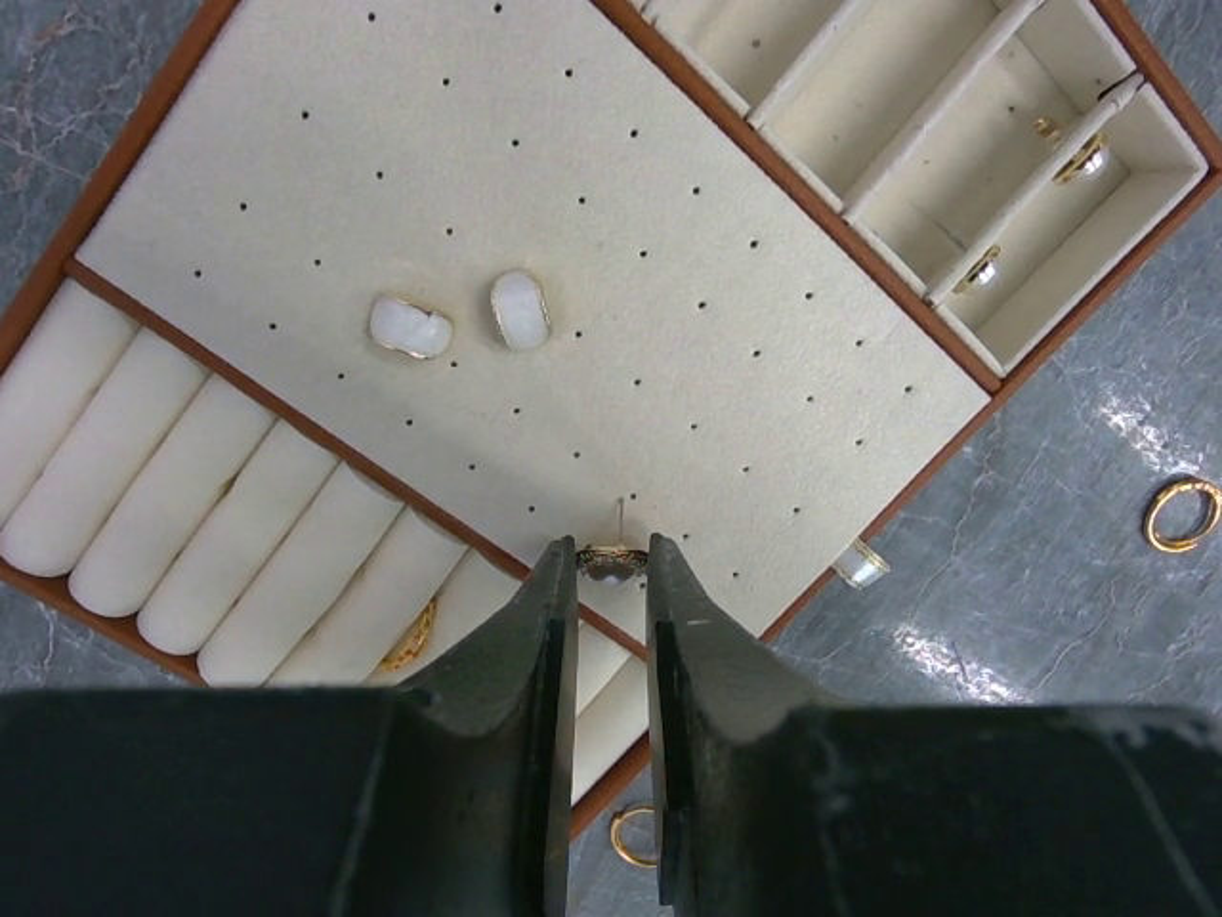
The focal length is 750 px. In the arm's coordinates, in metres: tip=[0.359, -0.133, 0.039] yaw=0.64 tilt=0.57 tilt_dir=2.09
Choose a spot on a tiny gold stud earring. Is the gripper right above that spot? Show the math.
Tiny gold stud earring: at (613, 564)
Spot straight below the gripper: (613, 555)
Error right in the picture ~ 0.000 m
Error up in the picture ~ -0.001 m
Picture right, in the arm's axes = (cos(yaw), sin(yaw)) = (cos(0.64), sin(0.64)) = (0.802, 0.597)
Picture up, in the arm's axes = (-sin(yaw), cos(yaw)) = (-0.597, 0.802)
Move = error right * picture right + error up * picture up = 0.000 * (0.802, 0.597) + (-0.001) * (-0.597, 0.802) = (0.001, -0.001) m
Target = tip + move = (0.359, -0.133) + (0.001, -0.001) = (0.360, -0.134) m
Length of the move = sqrt(0.001**2 + (-0.001)**2) = 0.001 m
Lined up (within 0.02 m)? 0.001 < 0.02, so yes
